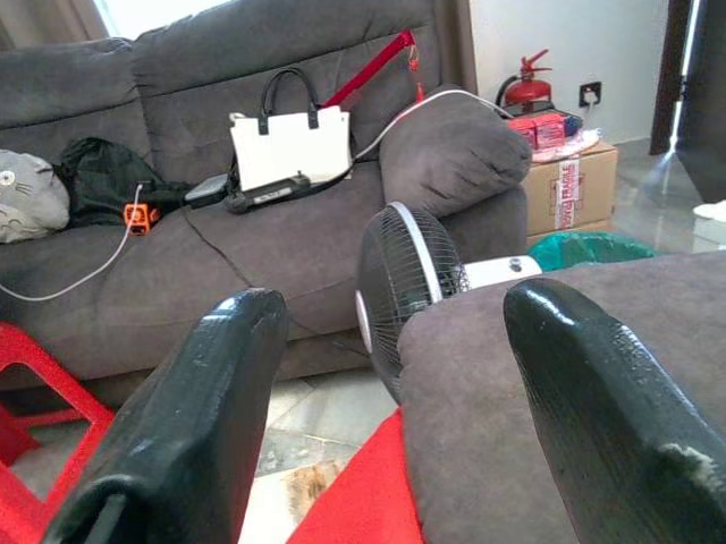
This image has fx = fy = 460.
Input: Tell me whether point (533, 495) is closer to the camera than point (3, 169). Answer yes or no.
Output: yes
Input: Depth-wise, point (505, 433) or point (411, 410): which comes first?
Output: point (505, 433)
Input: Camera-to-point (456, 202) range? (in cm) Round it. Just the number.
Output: 82
